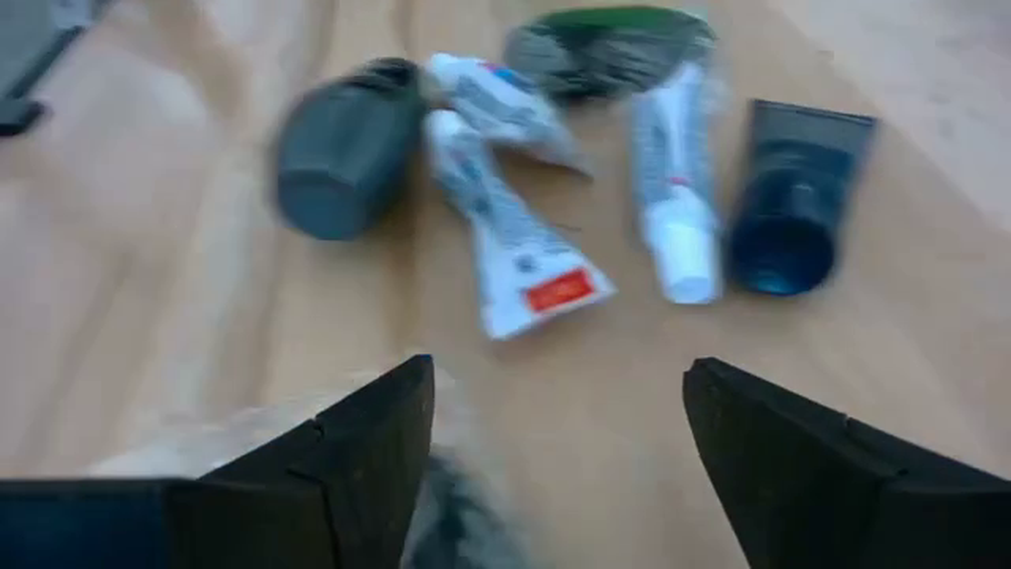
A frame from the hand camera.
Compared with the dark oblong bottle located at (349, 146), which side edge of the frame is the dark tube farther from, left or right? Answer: left
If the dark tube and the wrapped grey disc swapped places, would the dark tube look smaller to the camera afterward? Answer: yes
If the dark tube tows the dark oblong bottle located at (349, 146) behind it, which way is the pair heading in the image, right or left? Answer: right
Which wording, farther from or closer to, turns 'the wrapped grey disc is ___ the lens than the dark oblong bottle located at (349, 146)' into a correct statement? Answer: farther from
